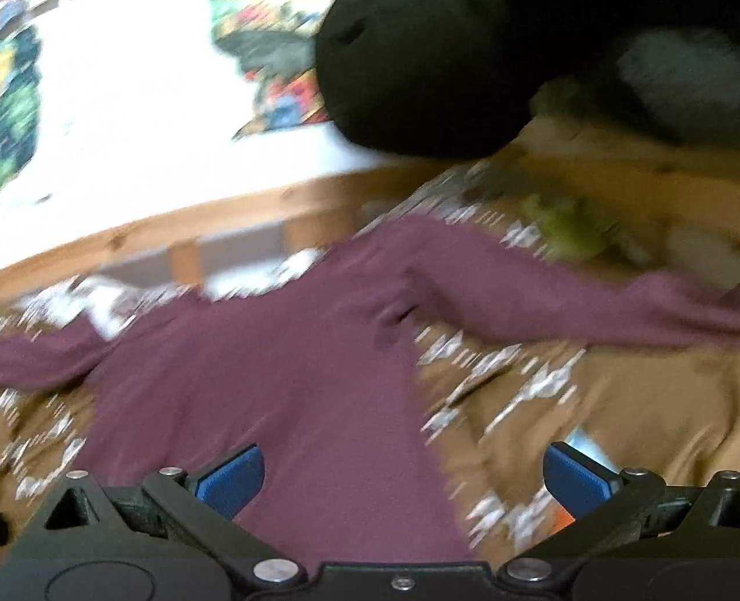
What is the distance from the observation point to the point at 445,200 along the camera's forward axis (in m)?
0.507

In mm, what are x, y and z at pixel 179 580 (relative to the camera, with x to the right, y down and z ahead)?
(-28, 38, 47)

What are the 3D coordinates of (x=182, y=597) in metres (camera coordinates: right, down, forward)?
(-0.026, 0.038, 0.044)

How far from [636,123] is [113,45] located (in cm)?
75.4

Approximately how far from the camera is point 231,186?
64.9cm

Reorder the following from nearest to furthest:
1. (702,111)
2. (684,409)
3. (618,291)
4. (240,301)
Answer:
1. (684,409)
2. (702,111)
3. (618,291)
4. (240,301)

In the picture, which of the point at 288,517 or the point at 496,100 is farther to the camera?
the point at 496,100

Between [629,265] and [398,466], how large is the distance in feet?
0.985

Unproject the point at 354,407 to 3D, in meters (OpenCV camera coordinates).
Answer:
(-0.013, 0.080, 0.320)

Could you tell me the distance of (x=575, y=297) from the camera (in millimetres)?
314

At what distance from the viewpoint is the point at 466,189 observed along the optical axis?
19.88 inches

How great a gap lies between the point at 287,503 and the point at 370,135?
1.109 feet

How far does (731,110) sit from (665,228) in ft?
0.590

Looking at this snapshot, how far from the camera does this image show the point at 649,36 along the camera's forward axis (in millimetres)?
255

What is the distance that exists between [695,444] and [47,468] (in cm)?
52.0

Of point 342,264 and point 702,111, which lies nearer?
point 702,111

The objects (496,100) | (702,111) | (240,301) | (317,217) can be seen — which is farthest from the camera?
(317,217)

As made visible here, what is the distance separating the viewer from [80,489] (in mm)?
69

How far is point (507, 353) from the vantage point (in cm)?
30.1

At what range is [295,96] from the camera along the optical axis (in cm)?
63.3

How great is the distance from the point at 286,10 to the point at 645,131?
1.872ft

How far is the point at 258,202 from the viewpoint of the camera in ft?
1.978

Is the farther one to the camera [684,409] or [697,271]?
[697,271]
